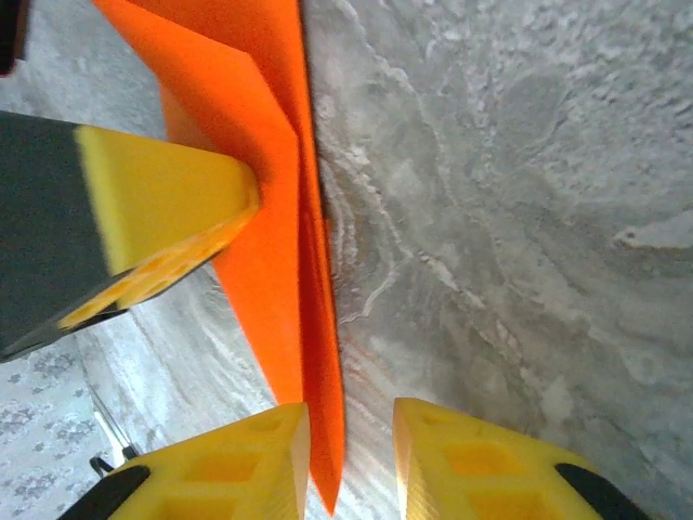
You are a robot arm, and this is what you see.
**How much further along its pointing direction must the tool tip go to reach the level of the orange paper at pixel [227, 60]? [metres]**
0.048 m

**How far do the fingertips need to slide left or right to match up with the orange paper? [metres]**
left 0.031 m

